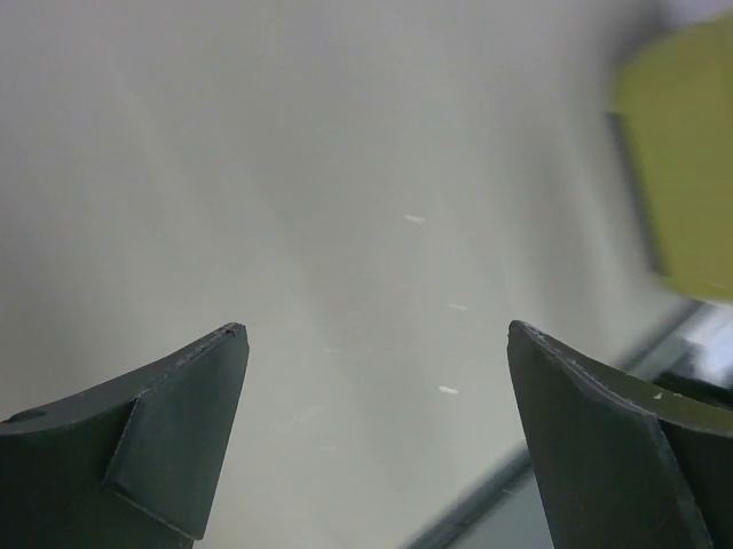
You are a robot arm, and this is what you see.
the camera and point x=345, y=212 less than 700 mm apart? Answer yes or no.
yes

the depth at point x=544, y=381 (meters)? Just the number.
0.12

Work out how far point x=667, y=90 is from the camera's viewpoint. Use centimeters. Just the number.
50

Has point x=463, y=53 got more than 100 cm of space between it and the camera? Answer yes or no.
no

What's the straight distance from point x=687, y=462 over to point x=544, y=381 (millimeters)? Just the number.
53

